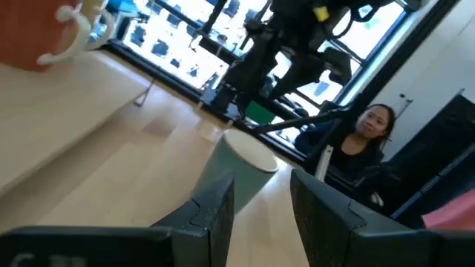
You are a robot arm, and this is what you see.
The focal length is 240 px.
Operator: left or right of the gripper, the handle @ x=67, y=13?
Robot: left
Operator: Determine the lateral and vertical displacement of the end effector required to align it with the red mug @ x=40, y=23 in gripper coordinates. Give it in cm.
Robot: left 26.6 cm / up 8.7 cm
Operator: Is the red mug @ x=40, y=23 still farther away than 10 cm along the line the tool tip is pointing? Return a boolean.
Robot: true
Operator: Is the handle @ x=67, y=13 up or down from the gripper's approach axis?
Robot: up
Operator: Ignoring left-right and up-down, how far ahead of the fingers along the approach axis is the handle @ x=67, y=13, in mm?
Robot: 245 mm
